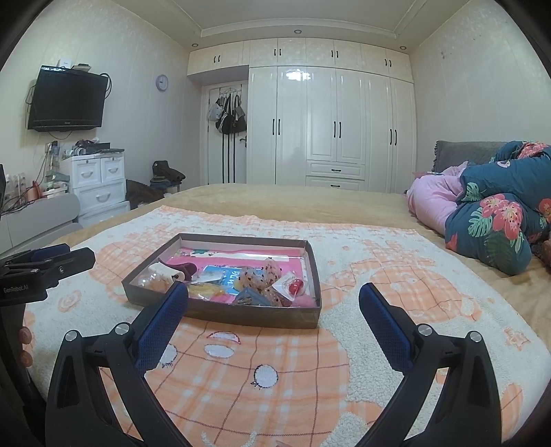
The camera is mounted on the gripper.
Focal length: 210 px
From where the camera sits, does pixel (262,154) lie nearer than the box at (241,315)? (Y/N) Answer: N
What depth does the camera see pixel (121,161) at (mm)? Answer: Looks like 1362 mm.
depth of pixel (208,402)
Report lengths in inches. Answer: It's 5.4 in away.
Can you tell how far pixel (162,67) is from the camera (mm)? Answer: Roughly 1864 mm from the viewpoint.
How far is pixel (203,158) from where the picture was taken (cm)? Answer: I'd say 338.1 cm.
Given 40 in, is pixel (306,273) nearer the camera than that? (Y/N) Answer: Y
